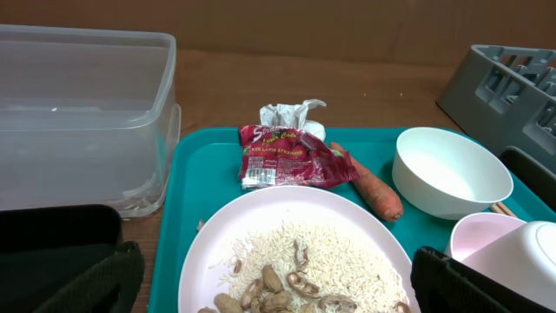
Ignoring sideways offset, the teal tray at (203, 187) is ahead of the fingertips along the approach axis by 7.2 inches.
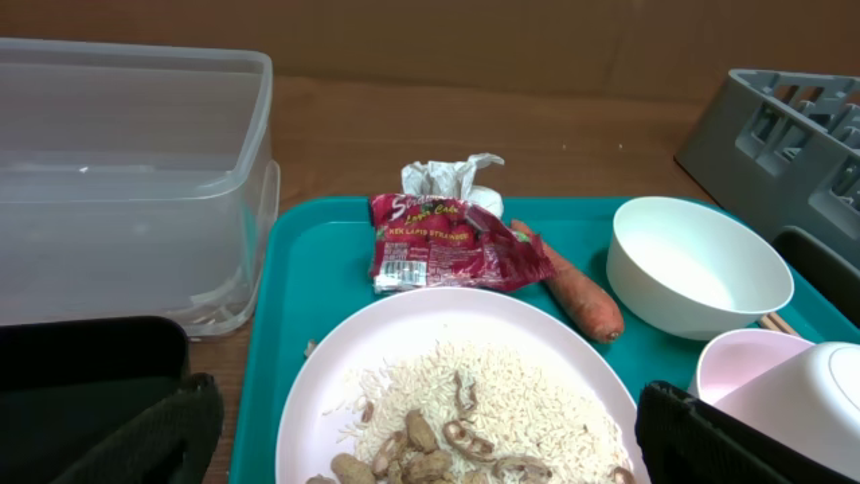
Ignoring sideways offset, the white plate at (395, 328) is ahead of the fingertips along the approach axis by 5.7 inches.
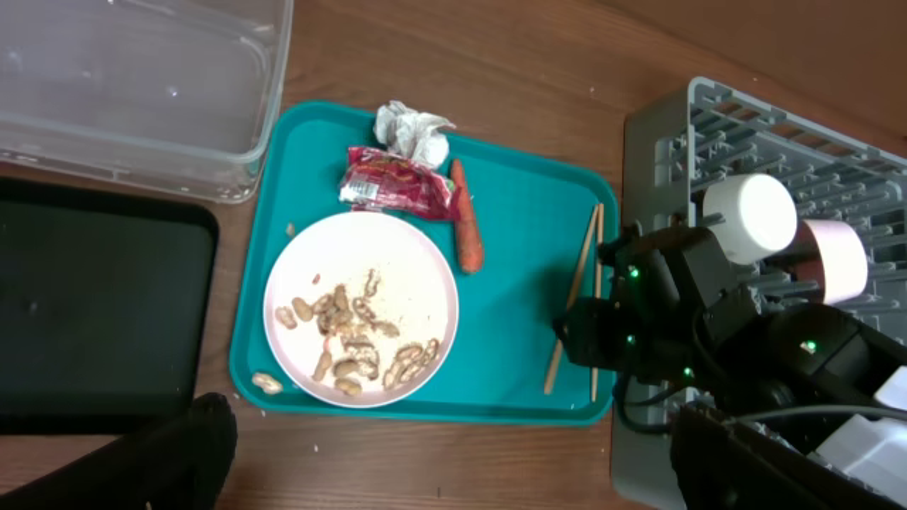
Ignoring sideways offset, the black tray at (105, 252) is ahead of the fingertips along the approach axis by 11.1 inches.
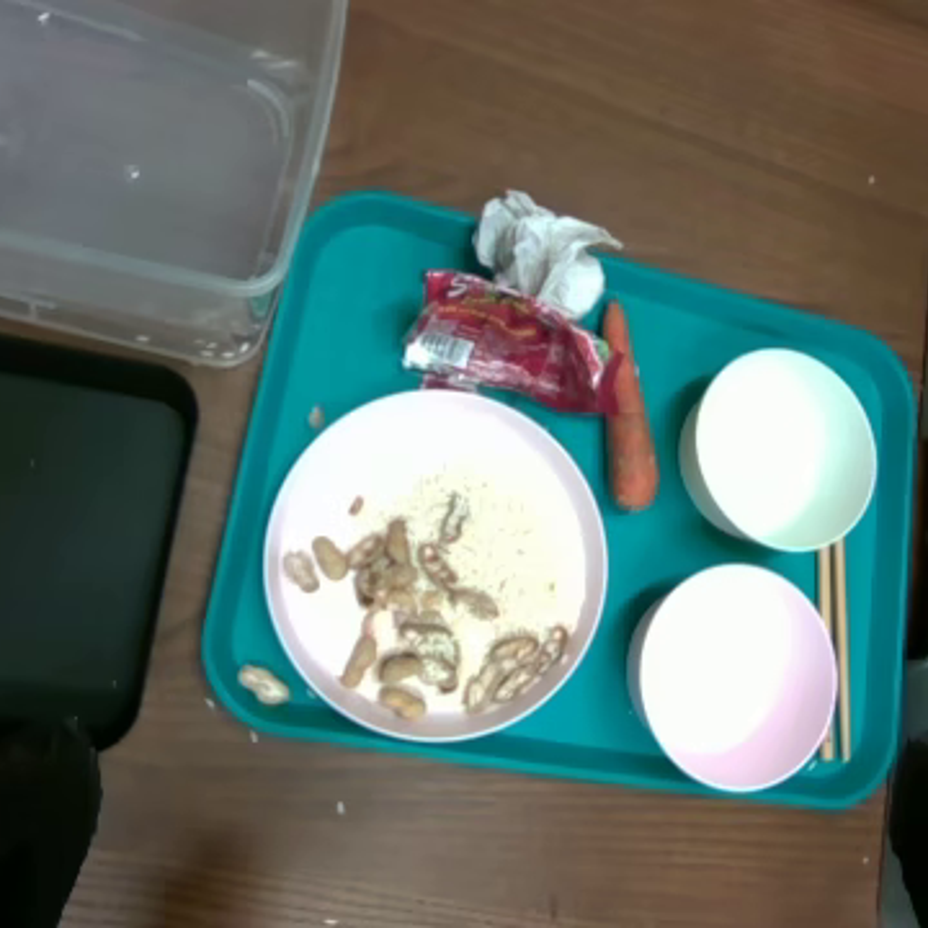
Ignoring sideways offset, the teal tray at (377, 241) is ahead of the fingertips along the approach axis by 16.8 inches.
